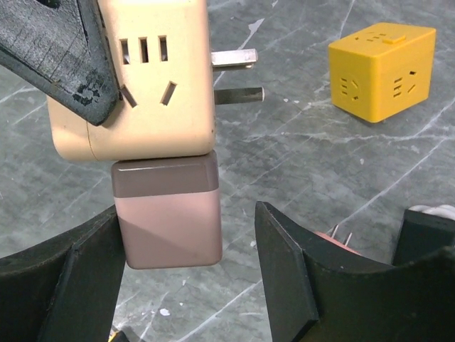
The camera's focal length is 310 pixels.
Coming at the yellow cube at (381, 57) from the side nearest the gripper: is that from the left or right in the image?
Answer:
left
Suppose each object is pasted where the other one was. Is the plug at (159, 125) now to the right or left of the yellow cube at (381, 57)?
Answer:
right
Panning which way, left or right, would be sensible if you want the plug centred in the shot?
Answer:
left
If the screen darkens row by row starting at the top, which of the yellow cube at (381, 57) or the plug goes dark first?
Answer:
the yellow cube
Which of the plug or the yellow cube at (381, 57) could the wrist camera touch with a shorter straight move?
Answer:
the plug
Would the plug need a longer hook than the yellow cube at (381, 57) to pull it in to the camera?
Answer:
no
